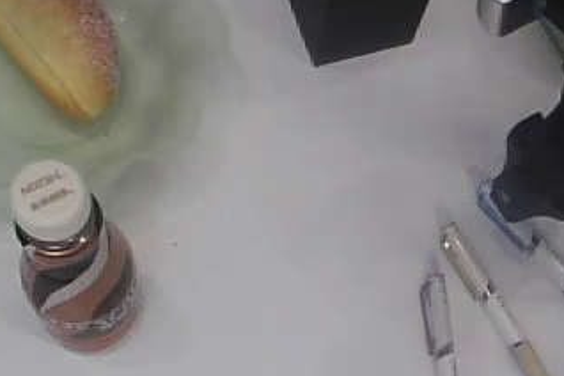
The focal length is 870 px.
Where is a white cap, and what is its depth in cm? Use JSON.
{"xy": [52, 201], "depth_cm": 36.0}
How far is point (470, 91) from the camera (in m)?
0.583
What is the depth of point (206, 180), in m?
0.548
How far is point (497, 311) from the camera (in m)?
0.529
